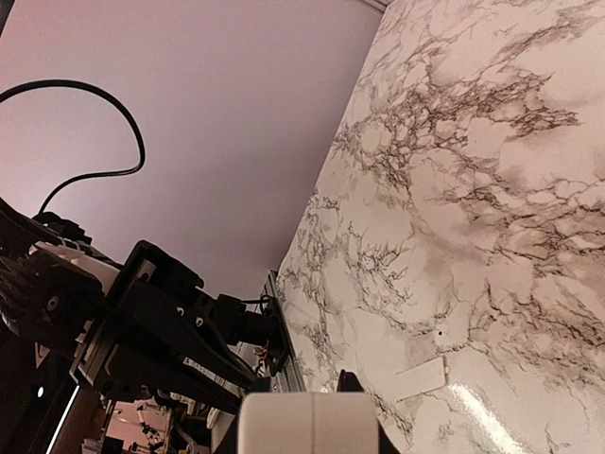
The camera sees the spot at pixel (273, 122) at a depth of 70.8 centimeters.
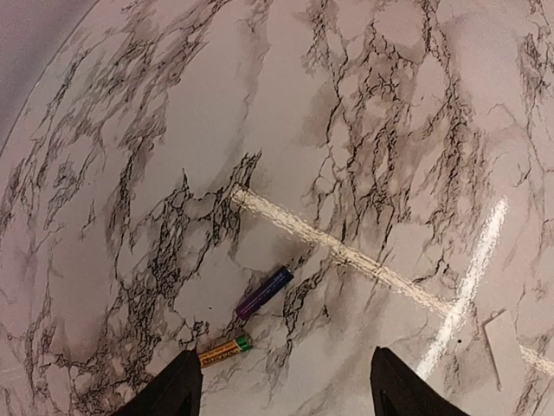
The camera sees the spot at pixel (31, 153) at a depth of 23.5 centimeters.
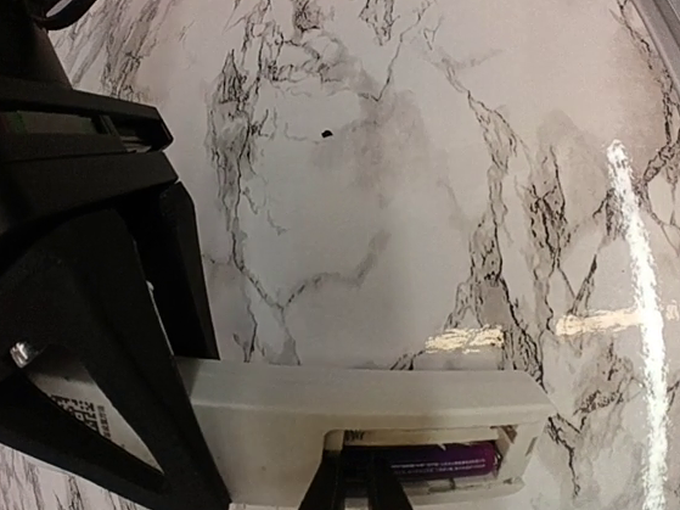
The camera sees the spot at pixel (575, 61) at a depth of 13.5 centimeters.
